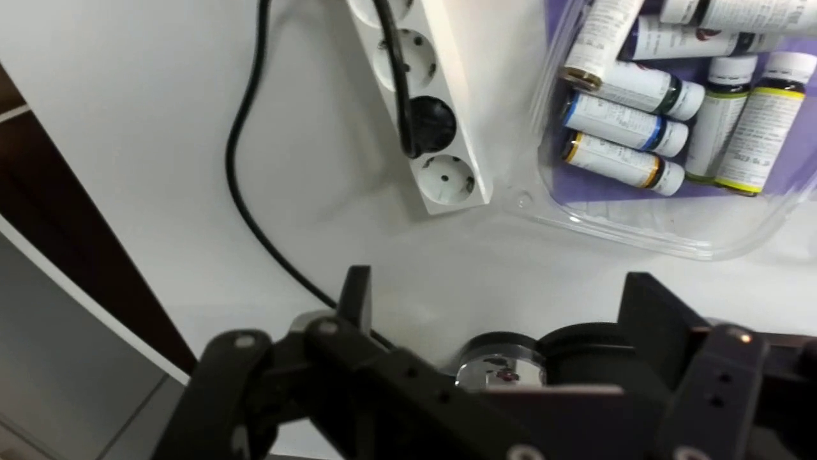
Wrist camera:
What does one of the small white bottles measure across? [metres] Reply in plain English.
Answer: One of the small white bottles has a width of 0.022 meters.
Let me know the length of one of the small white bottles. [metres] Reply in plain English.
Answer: Along its longest axis, one of the small white bottles measures 0.077 meters.
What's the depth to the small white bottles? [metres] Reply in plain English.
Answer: Measured from the camera, the small white bottles are 0.304 meters away.
